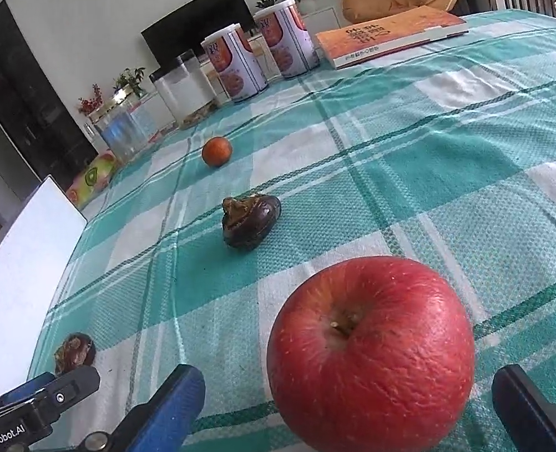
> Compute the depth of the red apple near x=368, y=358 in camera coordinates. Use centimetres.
7.7 cm from the camera.
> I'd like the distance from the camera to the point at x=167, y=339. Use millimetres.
I'd estimate 200 mm.
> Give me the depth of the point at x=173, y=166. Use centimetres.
43.2 cm from the camera.
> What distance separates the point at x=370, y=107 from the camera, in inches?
I'd say 11.8 in.
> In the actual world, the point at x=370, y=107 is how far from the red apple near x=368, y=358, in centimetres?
Straight line: 27.2 cm.
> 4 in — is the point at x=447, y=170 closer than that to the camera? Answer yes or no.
no
